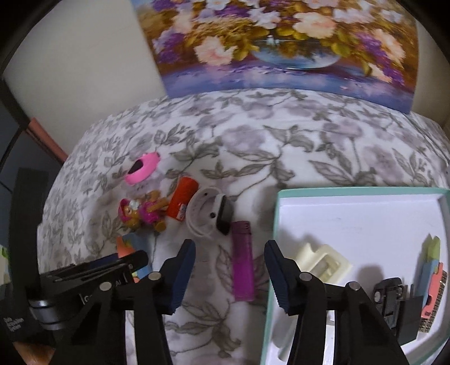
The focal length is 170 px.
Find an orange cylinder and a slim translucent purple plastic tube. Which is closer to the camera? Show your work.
Orange cylinder: pixel (186, 188), depth: about 19.2 cm
Slim translucent purple plastic tube: pixel (241, 233), depth: about 16.5 cm
Depths: 16.5 < 19.2
Closer to the camera: slim translucent purple plastic tube
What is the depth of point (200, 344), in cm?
12.8
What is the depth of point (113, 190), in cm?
24.4
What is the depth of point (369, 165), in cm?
16.8
